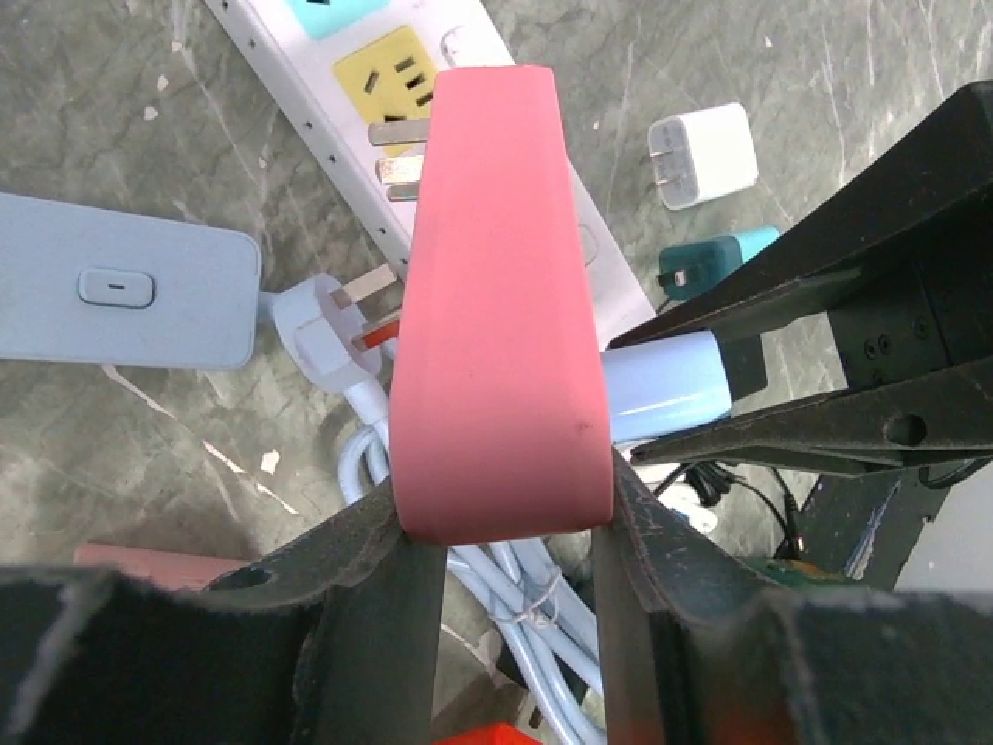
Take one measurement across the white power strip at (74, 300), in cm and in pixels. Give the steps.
Physical size ≈ 4.3 cm
Edge pixels: (71, 360), (80, 207)
Size in pixels = √((80 − 71)² + (360 − 207)²) = 153 px
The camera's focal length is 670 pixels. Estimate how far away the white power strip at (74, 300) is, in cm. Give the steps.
Depth = focal length × physical size / size in pixels = 670 × 4.3 / 153 = 18.8 cm
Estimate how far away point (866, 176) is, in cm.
16.5
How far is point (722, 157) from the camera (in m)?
0.315
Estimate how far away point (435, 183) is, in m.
0.124
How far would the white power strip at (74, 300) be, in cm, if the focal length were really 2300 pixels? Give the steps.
Depth = focal length × physical size / size in pixels = 2300 × 4.3 / 153 = 64.6 cm
